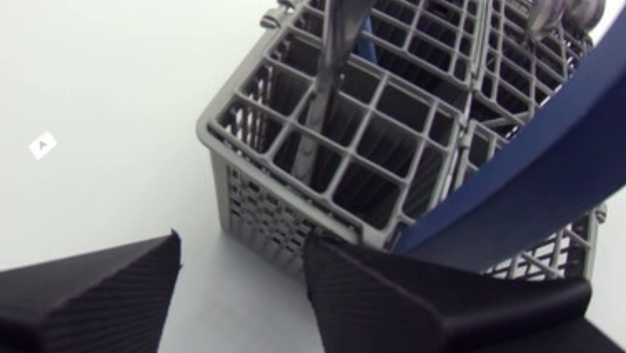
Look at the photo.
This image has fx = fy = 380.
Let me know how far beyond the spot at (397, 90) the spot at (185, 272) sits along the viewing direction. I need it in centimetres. 7.7
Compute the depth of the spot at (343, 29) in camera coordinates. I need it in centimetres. 9.1
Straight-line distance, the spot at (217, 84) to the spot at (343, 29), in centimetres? 17.6
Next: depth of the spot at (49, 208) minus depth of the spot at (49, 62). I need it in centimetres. -3.7
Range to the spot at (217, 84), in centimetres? 24.8
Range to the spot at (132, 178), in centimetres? 21.1
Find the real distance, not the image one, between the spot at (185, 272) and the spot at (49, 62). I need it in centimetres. 19.5
